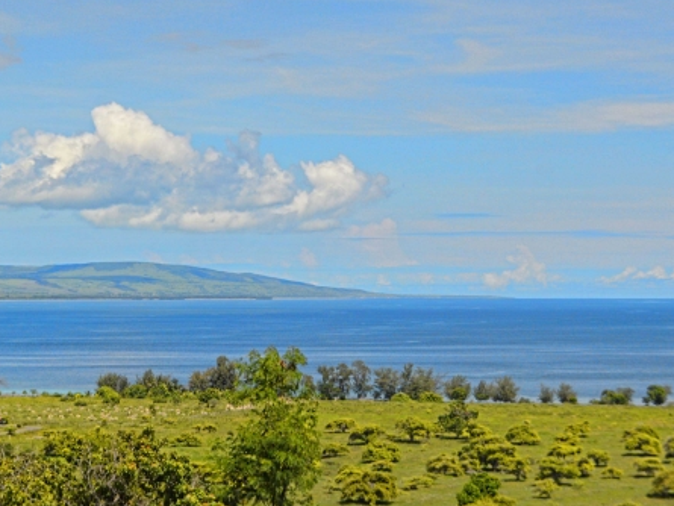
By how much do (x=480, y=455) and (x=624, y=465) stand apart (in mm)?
9694

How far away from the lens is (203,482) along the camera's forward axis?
20362 millimetres

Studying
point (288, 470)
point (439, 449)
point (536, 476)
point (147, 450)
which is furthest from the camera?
point (439, 449)

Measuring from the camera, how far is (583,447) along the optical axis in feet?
208

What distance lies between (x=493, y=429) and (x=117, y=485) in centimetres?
6363

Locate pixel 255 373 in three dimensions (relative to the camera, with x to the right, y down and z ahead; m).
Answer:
(-2.71, 4.04, 28.62)

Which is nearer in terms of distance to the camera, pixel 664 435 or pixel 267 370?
pixel 267 370

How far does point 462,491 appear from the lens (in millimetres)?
45067

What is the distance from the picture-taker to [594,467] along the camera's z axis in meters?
55.3

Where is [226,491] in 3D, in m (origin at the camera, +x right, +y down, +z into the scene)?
(-3.39, 7.36, 26.30)

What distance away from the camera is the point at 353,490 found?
1880 inches

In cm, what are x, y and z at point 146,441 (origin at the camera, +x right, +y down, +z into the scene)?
(-404, 403, 1833)

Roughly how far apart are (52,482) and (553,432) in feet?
208

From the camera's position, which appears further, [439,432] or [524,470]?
[439,432]

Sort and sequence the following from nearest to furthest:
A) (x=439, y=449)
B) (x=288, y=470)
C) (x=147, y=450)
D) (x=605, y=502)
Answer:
(x=147, y=450), (x=288, y=470), (x=605, y=502), (x=439, y=449)

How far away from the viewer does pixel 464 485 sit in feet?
159

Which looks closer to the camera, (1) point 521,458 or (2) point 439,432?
(1) point 521,458

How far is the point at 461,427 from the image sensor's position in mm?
75186

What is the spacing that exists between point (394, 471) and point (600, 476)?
44.0 ft

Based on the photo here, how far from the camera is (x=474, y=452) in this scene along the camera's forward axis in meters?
59.3

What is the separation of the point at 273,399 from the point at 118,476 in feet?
38.6

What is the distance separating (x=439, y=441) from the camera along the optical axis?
71859 mm

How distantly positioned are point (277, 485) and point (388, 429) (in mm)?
52915
